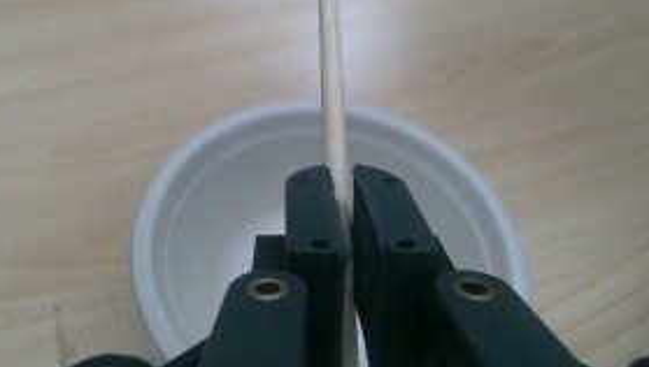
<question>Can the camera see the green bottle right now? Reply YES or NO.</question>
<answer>NO</answer>
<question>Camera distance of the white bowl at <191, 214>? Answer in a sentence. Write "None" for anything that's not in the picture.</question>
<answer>In camera coordinates, the white bowl at <191, 214> has a depth of 181 mm.</answer>
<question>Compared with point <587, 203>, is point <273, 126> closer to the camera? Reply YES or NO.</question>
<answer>YES</answer>
